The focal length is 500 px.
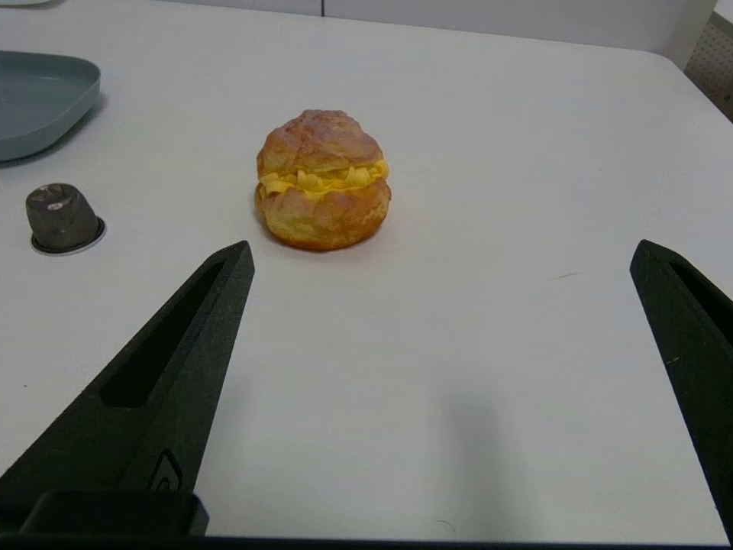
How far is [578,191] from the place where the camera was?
339 mm

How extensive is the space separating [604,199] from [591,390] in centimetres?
16.7

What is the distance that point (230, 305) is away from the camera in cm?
10.6

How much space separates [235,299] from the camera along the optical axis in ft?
0.361

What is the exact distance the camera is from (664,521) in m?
0.178

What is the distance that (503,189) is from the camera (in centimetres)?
33.4

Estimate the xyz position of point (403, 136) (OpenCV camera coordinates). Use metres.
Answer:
(0.029, -0.107, 0.381)

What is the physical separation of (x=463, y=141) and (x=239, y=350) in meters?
0.245

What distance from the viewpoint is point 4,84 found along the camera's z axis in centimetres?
39.5

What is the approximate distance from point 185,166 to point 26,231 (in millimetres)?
99

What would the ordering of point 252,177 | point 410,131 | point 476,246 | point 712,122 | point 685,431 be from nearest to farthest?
point 685,431
point 476,246
point 252,177
point 410,131
point 712,122

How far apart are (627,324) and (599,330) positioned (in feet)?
0.056

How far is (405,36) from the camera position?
0.544 meters

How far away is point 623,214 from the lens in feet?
1.056

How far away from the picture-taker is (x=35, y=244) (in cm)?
27.4

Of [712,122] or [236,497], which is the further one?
[712,122]

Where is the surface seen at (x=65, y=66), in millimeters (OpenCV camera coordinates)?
(-235, -163, 401)

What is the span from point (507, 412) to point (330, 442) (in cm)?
7.6

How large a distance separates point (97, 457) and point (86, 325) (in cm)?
19.5

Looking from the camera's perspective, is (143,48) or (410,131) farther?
(143,48)

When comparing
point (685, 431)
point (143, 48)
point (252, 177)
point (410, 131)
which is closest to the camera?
point (685, 431)

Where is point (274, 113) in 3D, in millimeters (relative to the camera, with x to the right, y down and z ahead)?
(-72, -128, 398)

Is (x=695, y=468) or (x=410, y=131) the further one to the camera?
(x=410, y=131)
